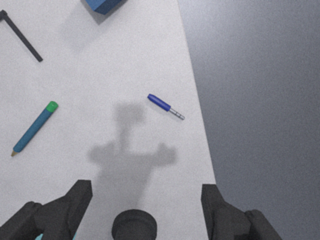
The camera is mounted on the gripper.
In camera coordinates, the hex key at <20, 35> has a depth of 30.3 centimetres.
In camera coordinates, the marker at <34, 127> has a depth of 34.8 centimetres.
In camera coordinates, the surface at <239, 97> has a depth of 115.3 centimetres.
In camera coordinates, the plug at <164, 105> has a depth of 33.6 centimetres.
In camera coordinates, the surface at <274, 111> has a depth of 118.1 centimetres.
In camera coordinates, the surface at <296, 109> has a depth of 117.7 centimetres.
